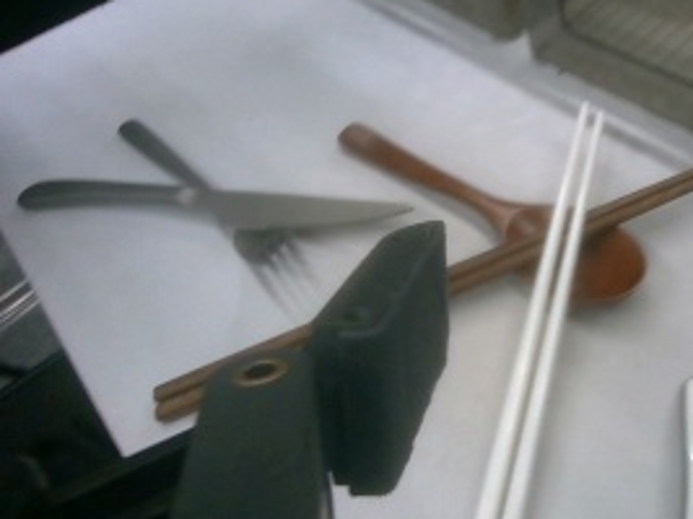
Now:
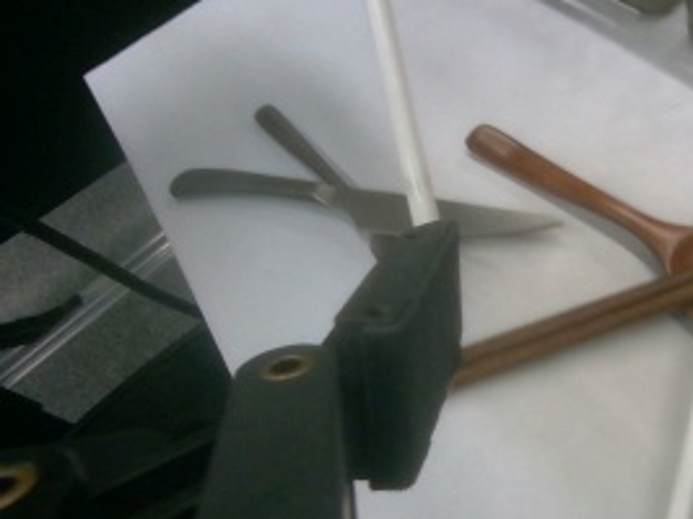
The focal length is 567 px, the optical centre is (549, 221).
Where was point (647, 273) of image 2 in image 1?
[486, 244]
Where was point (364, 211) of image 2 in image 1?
[228, 211]
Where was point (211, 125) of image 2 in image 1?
[69, 140]
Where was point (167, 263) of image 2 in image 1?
[15, 324]
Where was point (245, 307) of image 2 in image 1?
[97, 306]
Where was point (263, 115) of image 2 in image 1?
[127, 129]
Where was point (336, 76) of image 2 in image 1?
[206, 92]
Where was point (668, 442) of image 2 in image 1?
[501, 385]
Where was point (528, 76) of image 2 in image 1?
[391, 90]
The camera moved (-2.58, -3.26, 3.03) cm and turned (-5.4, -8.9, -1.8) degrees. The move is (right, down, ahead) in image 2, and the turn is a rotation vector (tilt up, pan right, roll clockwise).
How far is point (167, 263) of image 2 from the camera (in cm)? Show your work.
In image 1: (15, 324)
Lens distortion: small
With the camera's turn undone = (15, 324) rotated by (5.4, 8.9, 1.8) degrees = (164, 247)
Shift in y = 247 - 263 = -16 px
Pixels from centre = 247 - 221 = 26 px
Depth = (focal length · move down - pixels from centre · move ahead) / shift = (567 · (-3.26) - 26 · 3.03) / (-16) = (-1848.42 - 78.78) / (-16) = -1927.2 / (-16) = 120.5 cm
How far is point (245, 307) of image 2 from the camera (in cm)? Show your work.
In image 1: (97, 306)
Lens distortion: small
With the camera's turn undone = (97, 306) rotated by (5.4, 8.9, 1.8) degrees = (228, 235)
Shift in y = 235 - 307 = -72 px
Pixels from centre = 235 - 221 = 14 px
Depth = (focal length · move down - pixels from centre · move ahead) / shift = (567 · (-3.26) - 14 · 3.03) / (-72) = (-1848.42 - 42.42) / (-72) = -1890.84 / (-72) = 26.3 cm
